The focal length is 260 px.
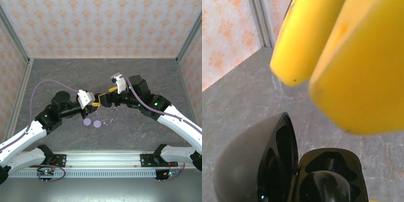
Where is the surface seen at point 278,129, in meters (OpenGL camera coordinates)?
(-0.007, -0.009, -0.079)

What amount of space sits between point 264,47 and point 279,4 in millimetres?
142

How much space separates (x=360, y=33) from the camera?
3.9 cm

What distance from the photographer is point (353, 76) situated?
44 mm

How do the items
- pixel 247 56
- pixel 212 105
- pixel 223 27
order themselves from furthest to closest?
pixel 247 56, pixel 223 27, pixel 212 105

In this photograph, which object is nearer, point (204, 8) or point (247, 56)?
point (204, 8)

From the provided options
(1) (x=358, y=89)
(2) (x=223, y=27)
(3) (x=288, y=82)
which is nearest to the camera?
(1) (x=358, y=89)

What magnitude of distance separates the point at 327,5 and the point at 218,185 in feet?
0.314

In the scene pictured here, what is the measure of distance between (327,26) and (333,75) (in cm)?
8.6

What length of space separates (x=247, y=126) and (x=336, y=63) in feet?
1.756

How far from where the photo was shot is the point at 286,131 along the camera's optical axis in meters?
0.085

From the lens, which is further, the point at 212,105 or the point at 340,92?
the point at 212,105

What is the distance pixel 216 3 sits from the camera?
0.737m

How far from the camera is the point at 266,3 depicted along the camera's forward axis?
838 millimetres

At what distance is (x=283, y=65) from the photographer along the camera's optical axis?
0.125m

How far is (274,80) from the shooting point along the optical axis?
0.700 metres

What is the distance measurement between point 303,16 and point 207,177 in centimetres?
41.9

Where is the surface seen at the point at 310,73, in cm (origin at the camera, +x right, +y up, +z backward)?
(0.4, 1.3, -13.0)

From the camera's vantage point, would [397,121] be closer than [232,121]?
Yes

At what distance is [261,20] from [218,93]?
0.304 metres

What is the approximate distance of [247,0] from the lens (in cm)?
82.8

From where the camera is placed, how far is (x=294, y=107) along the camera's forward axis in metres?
0.588

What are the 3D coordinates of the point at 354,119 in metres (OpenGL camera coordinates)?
(0.010, -0.004, -0.050)
